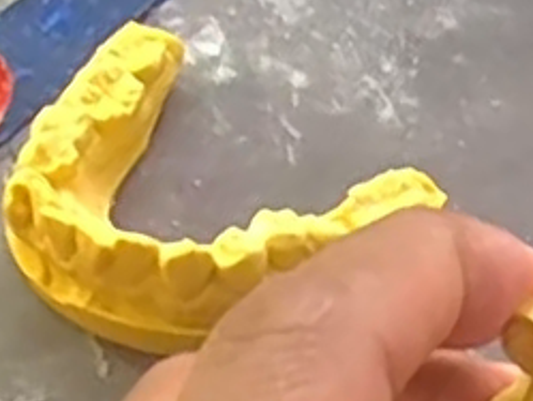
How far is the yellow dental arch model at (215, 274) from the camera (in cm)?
17.9
